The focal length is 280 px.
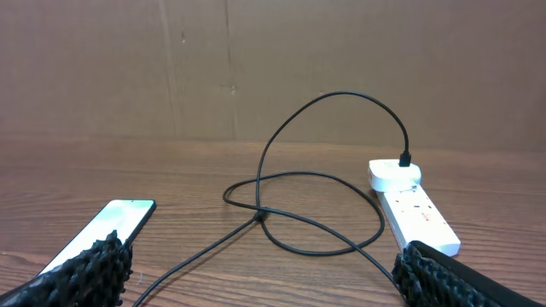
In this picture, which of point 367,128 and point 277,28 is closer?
point 277,28

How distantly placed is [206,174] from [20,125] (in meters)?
0.60

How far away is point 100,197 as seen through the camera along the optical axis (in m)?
0.45

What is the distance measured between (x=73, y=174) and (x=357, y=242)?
52.3cm

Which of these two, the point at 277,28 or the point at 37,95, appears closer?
the point at 277,28

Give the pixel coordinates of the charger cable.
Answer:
[259, 212]

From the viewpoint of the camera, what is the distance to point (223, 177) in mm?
501

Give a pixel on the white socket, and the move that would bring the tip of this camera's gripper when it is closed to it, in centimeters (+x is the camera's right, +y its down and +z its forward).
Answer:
[417, 212], offset (19.1, 4.4, 26.2)

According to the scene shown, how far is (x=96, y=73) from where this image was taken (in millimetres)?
641

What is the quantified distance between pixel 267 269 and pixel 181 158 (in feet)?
1.12

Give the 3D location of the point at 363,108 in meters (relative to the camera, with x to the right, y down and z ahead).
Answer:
(0.197, -0.092, 0.583)

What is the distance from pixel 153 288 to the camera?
29.4 centimetres

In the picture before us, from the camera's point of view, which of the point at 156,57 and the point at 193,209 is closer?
the point at 193,209

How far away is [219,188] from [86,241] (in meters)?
0.20

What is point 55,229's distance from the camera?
383mm

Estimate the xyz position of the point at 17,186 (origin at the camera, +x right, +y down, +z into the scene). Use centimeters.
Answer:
(-45.4, 6.1, 49.3)

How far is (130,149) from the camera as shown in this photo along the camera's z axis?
624mm

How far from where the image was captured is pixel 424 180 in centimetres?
47.3

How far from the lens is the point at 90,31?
1.979ft
